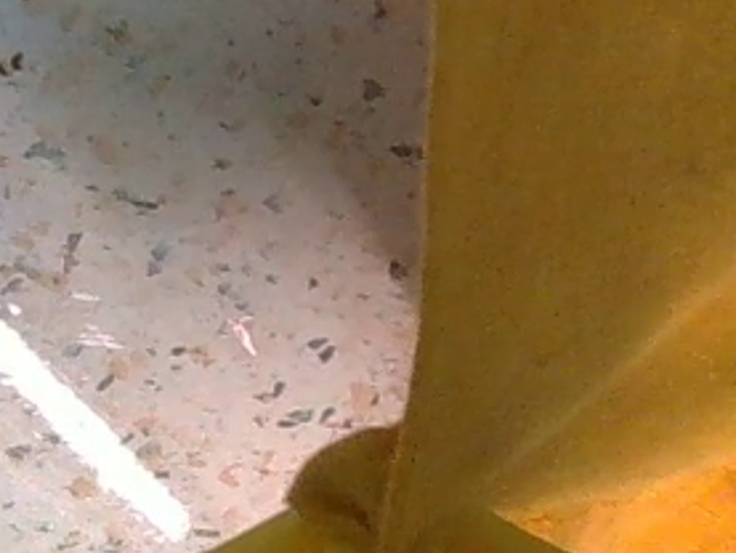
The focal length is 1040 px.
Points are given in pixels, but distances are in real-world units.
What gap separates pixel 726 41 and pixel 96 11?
0.069m

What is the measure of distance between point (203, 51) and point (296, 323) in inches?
1.44

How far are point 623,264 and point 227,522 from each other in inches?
2.45

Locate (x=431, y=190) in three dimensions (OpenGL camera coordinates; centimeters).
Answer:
(0.7, 1.0, -11.9)

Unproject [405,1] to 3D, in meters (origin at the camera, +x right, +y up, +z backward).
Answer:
(0.004, 0.030, -0.110)

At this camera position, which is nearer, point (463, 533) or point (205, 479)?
point (463, 533)

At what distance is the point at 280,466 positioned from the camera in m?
0.139

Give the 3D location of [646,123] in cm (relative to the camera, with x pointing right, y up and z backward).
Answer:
(3.2, 1.8, -11.8)

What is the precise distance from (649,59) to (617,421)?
0.048m

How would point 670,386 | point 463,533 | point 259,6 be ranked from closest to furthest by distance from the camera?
point 463,533 → point 259,6 → point 670,386

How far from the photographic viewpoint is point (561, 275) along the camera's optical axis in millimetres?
121

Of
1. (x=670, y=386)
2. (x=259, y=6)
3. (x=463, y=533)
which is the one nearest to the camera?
(x=463, y=533)

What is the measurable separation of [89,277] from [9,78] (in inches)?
0.98

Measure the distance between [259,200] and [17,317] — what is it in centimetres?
3.0

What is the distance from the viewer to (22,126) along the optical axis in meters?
0.107

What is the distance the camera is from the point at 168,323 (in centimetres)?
12.3

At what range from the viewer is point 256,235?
120 mm

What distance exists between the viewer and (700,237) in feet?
0.406

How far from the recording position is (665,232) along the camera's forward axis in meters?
0.123

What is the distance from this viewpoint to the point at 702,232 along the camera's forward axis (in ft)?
0.406

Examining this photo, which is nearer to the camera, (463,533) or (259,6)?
(463,533)

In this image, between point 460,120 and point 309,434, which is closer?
point 460,120

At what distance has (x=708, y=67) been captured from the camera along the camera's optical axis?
0.116 meters
